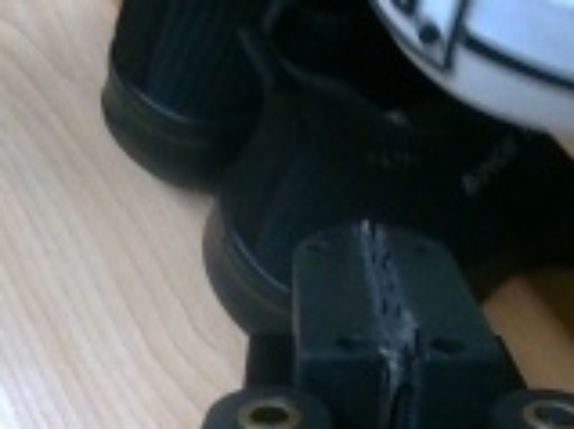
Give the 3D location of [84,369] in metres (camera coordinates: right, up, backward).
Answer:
(-0.077, -0.059, -0.296)

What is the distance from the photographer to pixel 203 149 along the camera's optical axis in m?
0.301

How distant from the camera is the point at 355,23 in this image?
0.232m

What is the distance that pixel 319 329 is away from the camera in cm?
8.8

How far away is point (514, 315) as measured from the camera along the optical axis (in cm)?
30.6

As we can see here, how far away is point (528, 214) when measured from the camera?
26.0 centimetres

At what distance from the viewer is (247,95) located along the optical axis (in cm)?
28.8

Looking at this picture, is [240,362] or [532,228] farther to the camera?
[240,362]

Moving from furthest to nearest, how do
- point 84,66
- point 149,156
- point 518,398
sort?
point 84,66 → point 149,156 → point 518,398

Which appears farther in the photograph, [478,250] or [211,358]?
[211,358]

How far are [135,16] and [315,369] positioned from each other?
0.226 m

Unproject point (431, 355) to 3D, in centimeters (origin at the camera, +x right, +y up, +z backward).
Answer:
(1.5, -1.5, -8.1)

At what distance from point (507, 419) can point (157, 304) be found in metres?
0.249

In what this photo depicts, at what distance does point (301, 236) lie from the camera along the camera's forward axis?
245 millimetres

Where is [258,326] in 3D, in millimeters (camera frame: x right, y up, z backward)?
(-10, -39, -271)

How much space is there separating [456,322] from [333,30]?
15.2 cm

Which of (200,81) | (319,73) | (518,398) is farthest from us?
(200,81)

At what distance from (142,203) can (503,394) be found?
0.269m

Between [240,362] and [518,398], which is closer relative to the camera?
[518,398]

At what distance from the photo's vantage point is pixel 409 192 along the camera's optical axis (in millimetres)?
232

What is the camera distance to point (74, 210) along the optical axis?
0.335 meters

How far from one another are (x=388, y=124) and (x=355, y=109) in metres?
0.010
